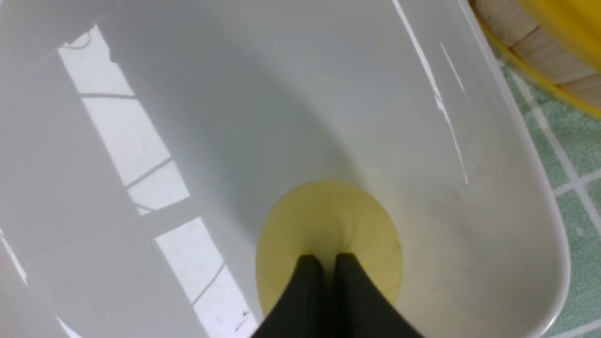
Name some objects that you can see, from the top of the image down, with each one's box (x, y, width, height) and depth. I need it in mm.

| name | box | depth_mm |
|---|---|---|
| yellow container | [471, 0, 130, 118] | 109 |
| white plastic tray | [0, 0, 570, 338] | 185 |
| yellow oval slice | [256, 181, 146, 135] | 122 |

